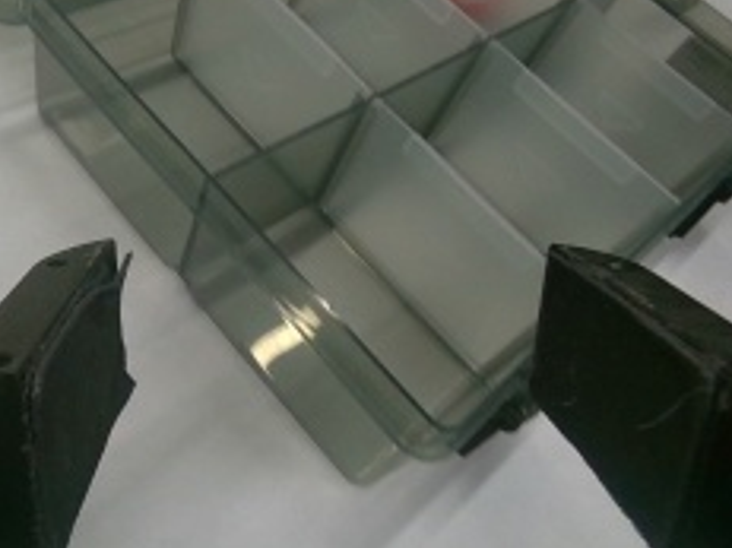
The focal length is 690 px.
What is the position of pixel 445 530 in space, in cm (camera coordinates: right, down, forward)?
(1.7, 5.7, 15.6)

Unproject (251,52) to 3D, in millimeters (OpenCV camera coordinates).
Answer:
(-30, -58, 178)

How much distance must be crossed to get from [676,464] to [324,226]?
12.0cm

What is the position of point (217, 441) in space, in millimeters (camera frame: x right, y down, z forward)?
(-32, 36, 145)

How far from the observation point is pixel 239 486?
142 millimetres

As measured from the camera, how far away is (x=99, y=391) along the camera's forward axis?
89 mm

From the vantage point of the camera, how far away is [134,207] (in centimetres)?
15.6

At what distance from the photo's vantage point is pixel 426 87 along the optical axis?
0.586 feet

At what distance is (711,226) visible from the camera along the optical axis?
0.832 ft

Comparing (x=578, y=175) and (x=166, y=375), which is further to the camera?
(x=578, y=175)

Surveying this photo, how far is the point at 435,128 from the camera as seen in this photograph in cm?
21.2

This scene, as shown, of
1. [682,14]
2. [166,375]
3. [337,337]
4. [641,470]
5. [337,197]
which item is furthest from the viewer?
[682,14]

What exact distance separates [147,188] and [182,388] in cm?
4.5

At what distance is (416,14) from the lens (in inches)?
7.85

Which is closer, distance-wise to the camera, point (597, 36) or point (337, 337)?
point (337, 337)

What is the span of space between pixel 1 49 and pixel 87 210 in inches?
2.33

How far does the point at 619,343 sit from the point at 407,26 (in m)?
0.14

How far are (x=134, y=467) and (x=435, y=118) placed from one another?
12.8cm

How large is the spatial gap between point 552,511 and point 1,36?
19.1 centimetres

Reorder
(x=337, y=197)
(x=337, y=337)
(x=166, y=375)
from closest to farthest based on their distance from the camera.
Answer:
(x=337, y=337)
(x=166, y=375)
(x=337, y=197)

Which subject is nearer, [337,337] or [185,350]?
[337,337]

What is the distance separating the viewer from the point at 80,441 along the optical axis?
81mm

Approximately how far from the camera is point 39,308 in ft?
0.26
